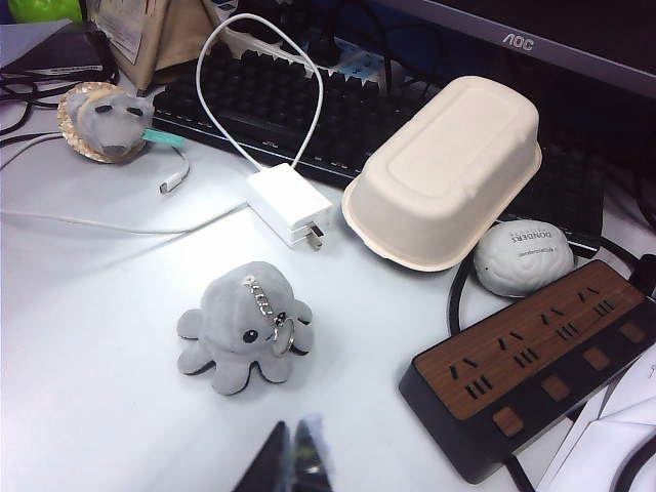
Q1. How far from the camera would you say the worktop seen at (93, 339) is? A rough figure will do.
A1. 0.31 meters.

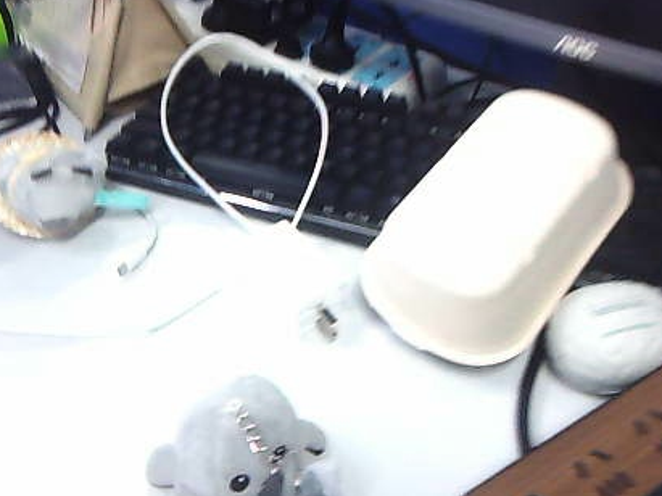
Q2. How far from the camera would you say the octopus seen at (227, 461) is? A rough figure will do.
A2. 0.34 meters.

